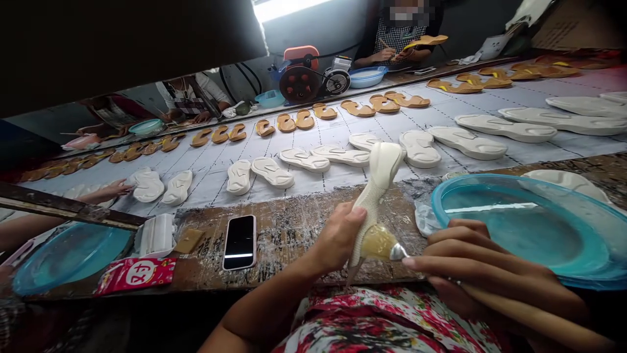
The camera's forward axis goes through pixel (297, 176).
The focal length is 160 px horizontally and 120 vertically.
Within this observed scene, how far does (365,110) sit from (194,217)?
0.955 metres

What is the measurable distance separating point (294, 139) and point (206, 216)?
55.2cm

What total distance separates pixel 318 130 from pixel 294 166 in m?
0.320

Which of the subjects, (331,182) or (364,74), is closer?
(331,182)

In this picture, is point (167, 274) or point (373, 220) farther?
point (167, 274)

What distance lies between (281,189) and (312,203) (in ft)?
0.480

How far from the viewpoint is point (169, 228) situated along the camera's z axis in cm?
46.1

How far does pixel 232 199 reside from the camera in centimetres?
55.1

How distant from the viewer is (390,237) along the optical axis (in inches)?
6.12

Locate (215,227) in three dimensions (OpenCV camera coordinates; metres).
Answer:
(-0.233, 0.192, 0.442)

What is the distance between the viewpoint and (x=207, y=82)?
3.664ft

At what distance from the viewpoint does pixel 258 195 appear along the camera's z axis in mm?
528

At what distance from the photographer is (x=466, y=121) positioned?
56.4cm

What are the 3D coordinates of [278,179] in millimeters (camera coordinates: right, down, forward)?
(-68, 13, 526)

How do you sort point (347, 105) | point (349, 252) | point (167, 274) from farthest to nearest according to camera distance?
point (347, 105), point (167, 274), point (349, 252)

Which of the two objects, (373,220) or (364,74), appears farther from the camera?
(364,74)

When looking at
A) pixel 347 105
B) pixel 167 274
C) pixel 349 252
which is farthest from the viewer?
pixel 347 105

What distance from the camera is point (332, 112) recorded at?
2.817 feet

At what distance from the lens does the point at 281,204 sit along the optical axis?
1.454 feet

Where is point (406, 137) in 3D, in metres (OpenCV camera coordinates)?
(0.397, -0.191, 0.570)

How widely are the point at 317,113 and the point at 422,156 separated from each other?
2.057ft

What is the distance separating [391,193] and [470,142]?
1.163ft

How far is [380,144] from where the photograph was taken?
188 millimetres
